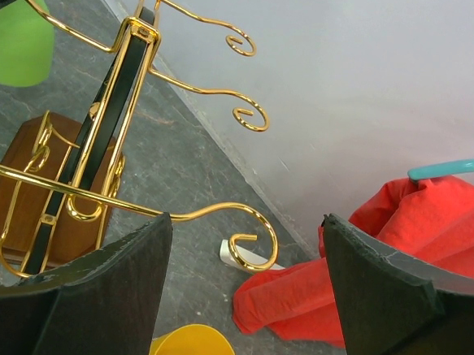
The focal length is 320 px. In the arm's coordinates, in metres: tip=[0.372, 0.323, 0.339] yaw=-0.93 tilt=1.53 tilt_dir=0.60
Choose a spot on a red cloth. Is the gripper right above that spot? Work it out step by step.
Red cloth: at (442, 221)
Going straight down, the gripper lands at: (77, 335)
Offset right in the picture: about 0.196 m
Offset up in the picture: about 0.057 m
Picture right, in the arm's axes = (cos(yaw), sin(yaw)) = (cos(-0.93), sin(-0.93)) = (0.598, -0.802)
Picture up, in the arm's axes = (-sin(yaw), cos(yaw)) = (0.802, 0.598)
Move = offset right * picture right + offset up * picture up = 0.196 * (0.598, -0.802) + 0.057 * (0.802, 0.598) = (0.163, -0.123) m
Goal = tip + move = (0.372, 0.323) + (0.163, -0.123) = (0.535, 0.200) m
Distance to move = sqrt(0.163^2 + (-0.123)^2) = 0.204 m
Lined up (within 0.02 m)? 0.204 >= 0.02, so no
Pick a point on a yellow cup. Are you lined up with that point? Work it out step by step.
Yellow cup: at (195, 352)
Going straight down, the gripper lands at: (77, 335)
Offset right in the picture: about 0.092 m
Offset up in the picture: about -0.024 m
Picture right, in the arm's axes = (cos(yaw), sin(yaw)) = (cos(-0.93), sin(-0.93)) = (0.598, -0.802)
Picture up, in the arm's axes = (-sin(yaw), cos(yaw)) = (0.802, 0.598)
Move = offset right * picture right + offset up * picture up = 0.092 * (0.598, -0.802) + (-0.024) * (0.802, 0.598) = (0.036, -0.088) m
Goal = tip + move = (0.372, 0.323) + (0.036, -0.088) = (0.408, 0.235) m
Distance to move = sqrt(0.036^2 + (-0.088)^2) = 0.095 m
Lined up (within 0.02 m)? 0.095 >= 0.02, so no
